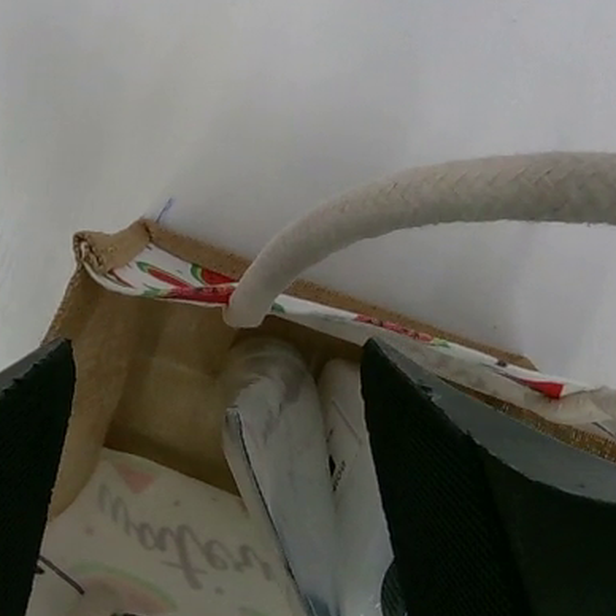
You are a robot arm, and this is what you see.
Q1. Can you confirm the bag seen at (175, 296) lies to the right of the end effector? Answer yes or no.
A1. No.

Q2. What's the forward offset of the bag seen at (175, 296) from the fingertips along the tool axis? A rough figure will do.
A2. 0.03 metres.

